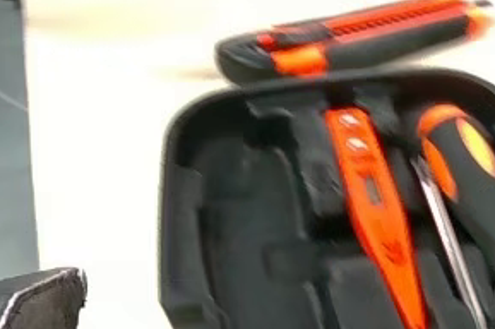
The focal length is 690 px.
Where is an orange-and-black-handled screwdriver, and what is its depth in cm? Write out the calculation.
Position in the image: (377, 213)
Opposite edges: (368, 256), (412, 241)
Size in pixels = √((412 − 368)² + (256 − 241)²) = 46 px
True size ≈ 1.6 cm
Distance = focal length × true size / size in pixels = 690 × 1.6 / 46 = 24.0 cm
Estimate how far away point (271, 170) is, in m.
0.27
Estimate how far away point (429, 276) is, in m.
0.23
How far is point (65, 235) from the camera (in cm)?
26.1
